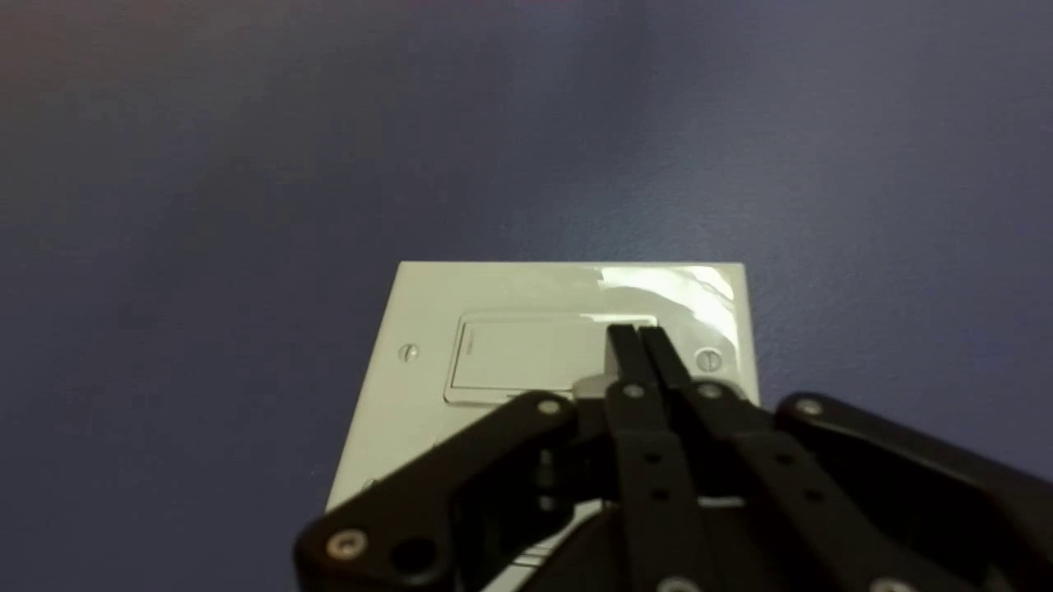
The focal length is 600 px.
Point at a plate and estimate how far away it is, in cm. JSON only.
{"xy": [494, 288], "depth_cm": 21.3}
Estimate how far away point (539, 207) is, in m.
0.24
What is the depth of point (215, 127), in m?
0.31
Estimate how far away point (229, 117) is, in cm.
31.2
